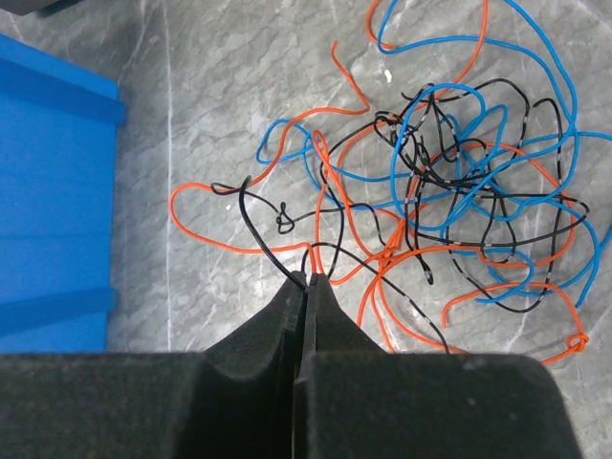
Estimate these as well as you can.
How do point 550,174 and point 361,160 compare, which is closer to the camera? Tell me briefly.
Point 550,174, it seems.
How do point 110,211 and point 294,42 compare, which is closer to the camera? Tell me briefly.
Point 294,42, it seems.
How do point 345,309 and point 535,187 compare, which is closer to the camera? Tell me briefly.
Point 535,187, it seems.
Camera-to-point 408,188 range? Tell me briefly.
0.219 m or so.
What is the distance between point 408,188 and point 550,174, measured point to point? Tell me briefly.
Close to 0.071 m.
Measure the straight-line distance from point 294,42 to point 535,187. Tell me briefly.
About 0.165 m, straight-line.
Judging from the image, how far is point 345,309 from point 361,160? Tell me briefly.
~0.089 m
